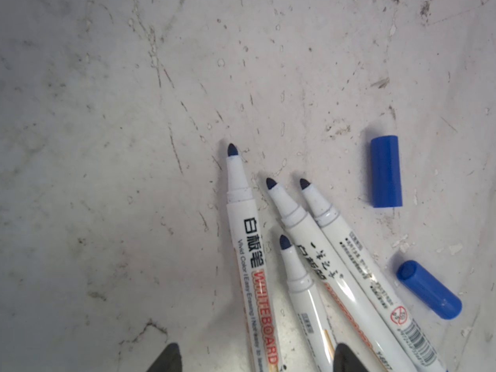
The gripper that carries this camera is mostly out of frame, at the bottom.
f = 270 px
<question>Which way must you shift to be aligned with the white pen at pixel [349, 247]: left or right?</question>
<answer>Right!</answer>
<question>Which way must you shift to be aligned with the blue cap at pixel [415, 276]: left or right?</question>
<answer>Right!</answer>
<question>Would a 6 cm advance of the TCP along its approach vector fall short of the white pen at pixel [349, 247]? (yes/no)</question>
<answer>no</answer>
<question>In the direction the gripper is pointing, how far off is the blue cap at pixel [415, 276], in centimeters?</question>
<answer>4.6 cm along the approach axis.</answer>
